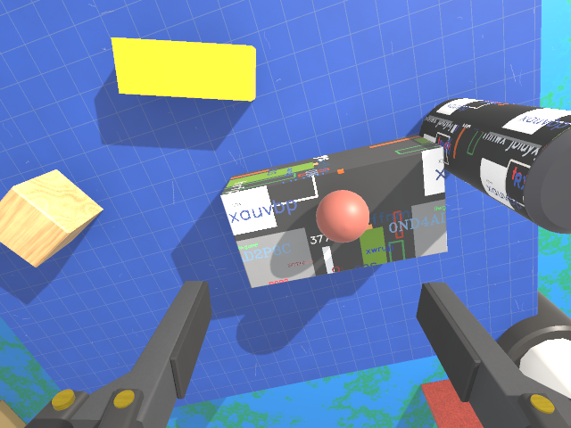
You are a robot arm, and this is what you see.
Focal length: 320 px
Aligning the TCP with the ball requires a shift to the right.
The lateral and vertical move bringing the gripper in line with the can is 4in right and 2in up.
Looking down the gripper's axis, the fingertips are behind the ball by 3in.
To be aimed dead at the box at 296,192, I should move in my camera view up.
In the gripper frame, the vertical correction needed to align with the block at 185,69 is 4in up.
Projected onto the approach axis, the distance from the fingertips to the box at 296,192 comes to 4in.
